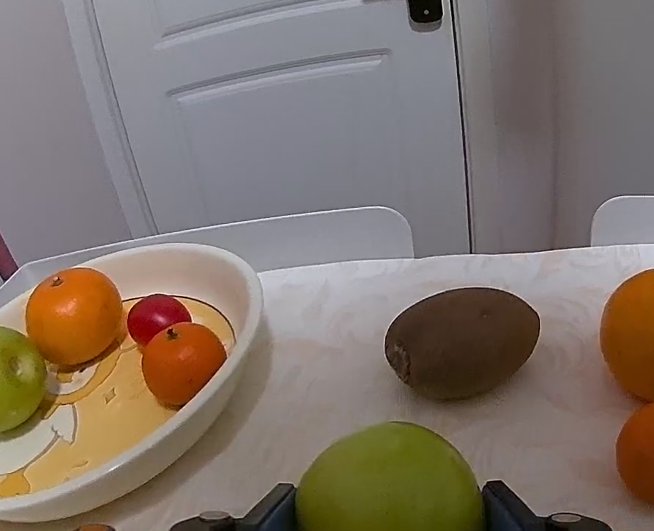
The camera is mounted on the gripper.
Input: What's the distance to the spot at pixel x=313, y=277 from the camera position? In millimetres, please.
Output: about 321 millimetres
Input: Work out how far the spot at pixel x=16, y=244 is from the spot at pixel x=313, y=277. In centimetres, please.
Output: about 85.4 centimetres
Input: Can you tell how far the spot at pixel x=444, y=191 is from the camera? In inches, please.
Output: about 47.8 inches
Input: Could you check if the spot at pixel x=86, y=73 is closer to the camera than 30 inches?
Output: no
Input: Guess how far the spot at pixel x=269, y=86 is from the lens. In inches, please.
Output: about 45.2 inches
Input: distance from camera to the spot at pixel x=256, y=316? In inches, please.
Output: about 9.4 inches
